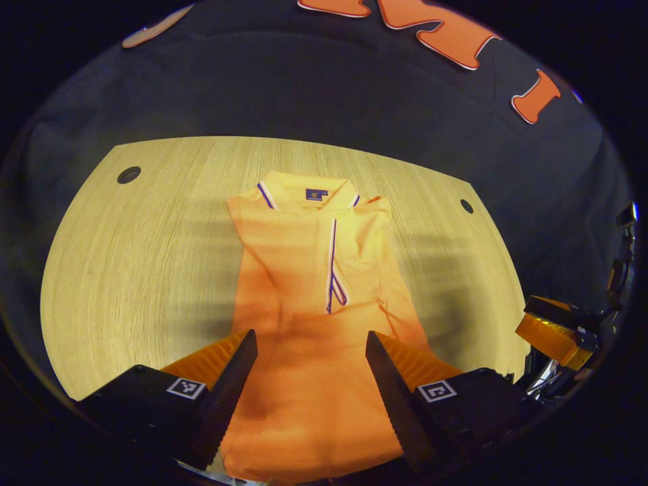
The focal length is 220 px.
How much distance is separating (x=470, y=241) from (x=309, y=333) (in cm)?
44.2

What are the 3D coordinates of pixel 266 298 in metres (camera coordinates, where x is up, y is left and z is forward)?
(-0.078, 0.070, 0.254)

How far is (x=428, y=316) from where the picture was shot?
29.8 cm

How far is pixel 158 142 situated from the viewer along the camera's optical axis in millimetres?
360

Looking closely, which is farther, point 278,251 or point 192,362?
point 278,251

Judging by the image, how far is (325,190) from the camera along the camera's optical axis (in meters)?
0.380

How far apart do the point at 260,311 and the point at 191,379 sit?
0.175 meters

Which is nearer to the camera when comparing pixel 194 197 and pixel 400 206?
pixel 194 197

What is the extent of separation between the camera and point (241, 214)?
302 mm

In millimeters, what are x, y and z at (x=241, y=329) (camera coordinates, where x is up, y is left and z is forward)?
(-116, 97, 224)

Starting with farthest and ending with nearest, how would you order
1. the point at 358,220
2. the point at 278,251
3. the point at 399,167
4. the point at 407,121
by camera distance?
the point at 399,167
the point at 407,121
the point at 358,220
the point at 278,251

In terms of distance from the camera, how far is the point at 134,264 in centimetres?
21.9

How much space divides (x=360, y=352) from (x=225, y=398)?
0.683 feet

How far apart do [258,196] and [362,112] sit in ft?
1.015

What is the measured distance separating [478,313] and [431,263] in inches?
6.45

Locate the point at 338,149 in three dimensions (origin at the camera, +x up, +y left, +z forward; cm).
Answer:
(26.2, -3.8, 48.8)

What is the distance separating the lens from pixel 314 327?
24.7 centimetres

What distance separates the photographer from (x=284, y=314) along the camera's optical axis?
24.7 cm

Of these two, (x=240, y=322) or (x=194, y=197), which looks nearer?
(x=240, y=322)

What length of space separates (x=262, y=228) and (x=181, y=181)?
0.662 feet

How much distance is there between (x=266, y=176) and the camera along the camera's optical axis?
1.161 feet

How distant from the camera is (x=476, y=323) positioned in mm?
315

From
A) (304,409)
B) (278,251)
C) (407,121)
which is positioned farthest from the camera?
(407,121)
